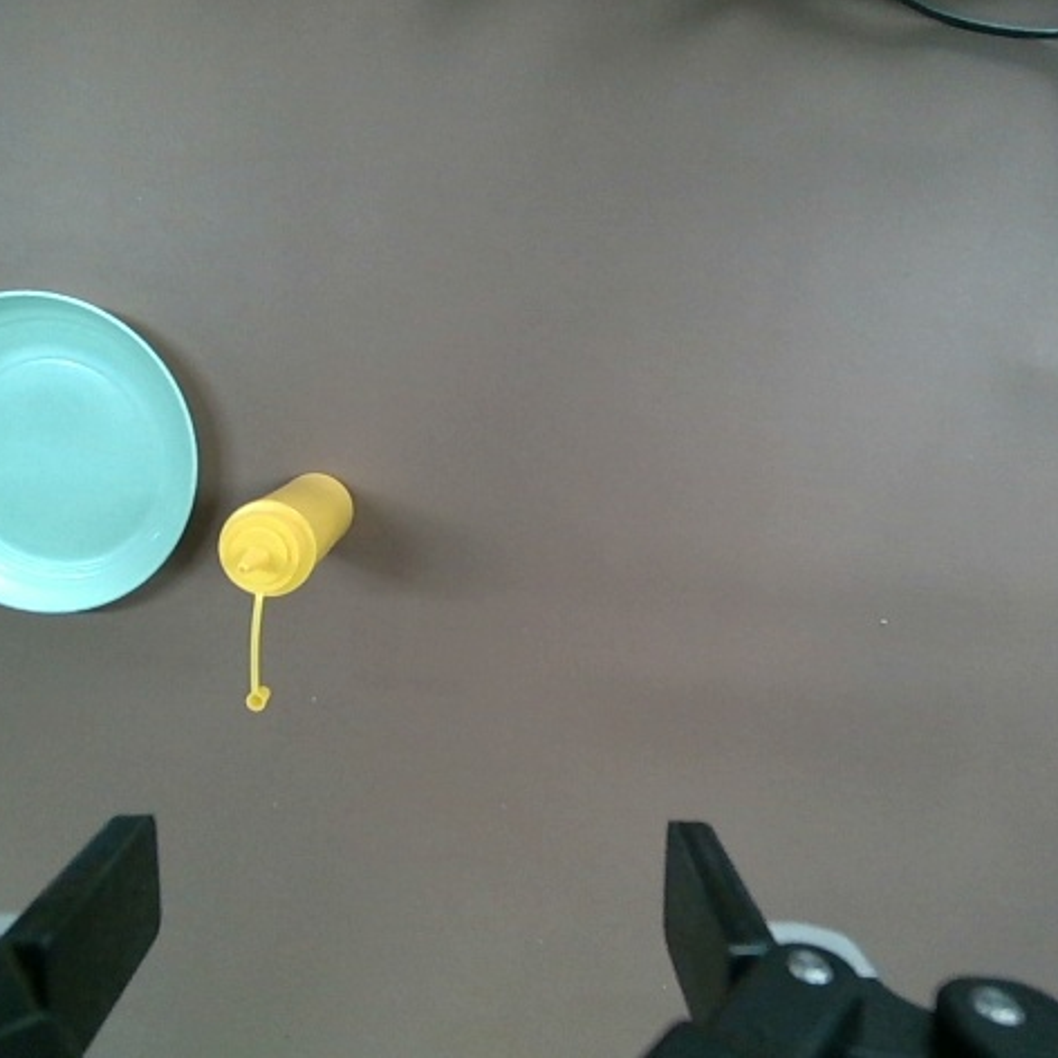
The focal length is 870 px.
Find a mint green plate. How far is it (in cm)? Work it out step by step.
Pixel: (34, 424)
Opposite edges: (38, 292), (38, 610)
Apparent size = 610 - 292 = 318 px
True size ≈ 19.9 cm
Depth = focal length × true size / apparent size = 870 × 19.9 / 318 = 54.4 cm
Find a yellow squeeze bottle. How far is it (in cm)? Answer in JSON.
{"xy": [274, 541], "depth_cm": 40.4}
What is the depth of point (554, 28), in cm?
50.8
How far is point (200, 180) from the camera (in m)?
0.526
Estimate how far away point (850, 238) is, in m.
0.525
